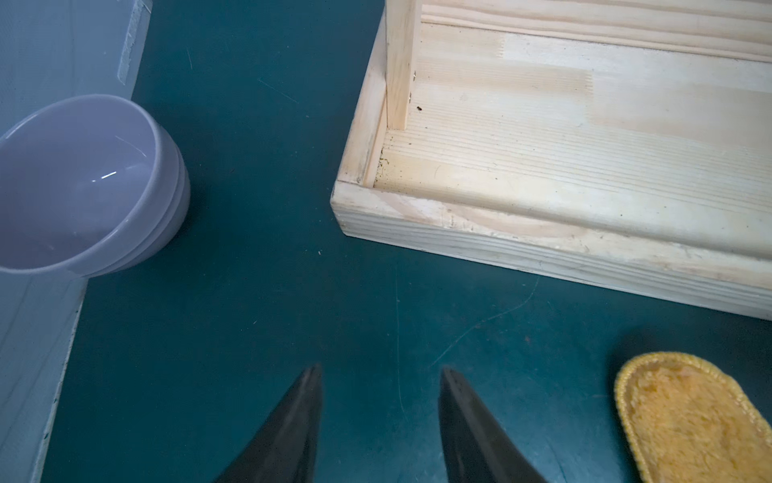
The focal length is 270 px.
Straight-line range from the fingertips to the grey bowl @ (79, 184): 26.9 centimetres.
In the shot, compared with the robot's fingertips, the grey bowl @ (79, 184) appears higher.
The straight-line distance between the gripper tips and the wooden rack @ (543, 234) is 11.7 centimetres.
